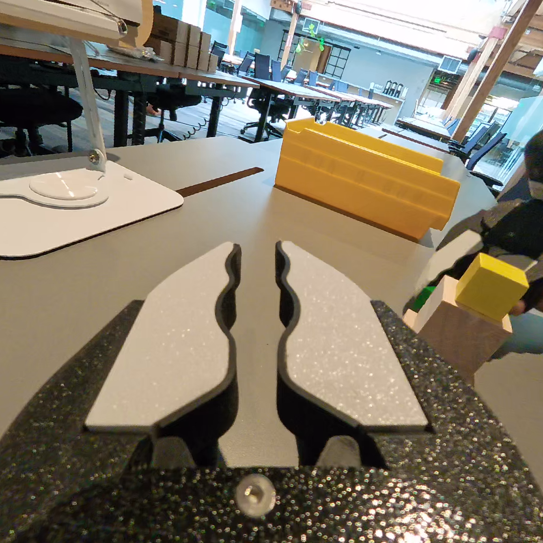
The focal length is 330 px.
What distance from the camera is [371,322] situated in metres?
0.090

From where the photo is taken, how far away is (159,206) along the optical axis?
37.9cm

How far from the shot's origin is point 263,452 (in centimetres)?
17.8

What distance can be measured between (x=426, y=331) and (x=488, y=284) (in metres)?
0.043

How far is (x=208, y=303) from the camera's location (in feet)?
0.308

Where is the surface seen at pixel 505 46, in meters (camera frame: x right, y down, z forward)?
(3.246, -3.140, 4.726)

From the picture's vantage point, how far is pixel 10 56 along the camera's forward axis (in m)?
1.263

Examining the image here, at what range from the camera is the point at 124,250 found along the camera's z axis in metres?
0.294

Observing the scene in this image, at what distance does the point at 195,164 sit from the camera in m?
0.547

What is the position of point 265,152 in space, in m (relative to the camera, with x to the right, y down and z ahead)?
(-0.016, -0.275, 0.758)

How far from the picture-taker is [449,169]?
1.604 meters

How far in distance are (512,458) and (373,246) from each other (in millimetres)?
422

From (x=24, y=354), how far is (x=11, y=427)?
15.3 cm

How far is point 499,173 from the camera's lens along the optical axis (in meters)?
4.681

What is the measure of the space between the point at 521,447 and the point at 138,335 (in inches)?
11.06

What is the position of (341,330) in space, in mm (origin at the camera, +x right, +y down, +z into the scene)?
(18, 16, 87)
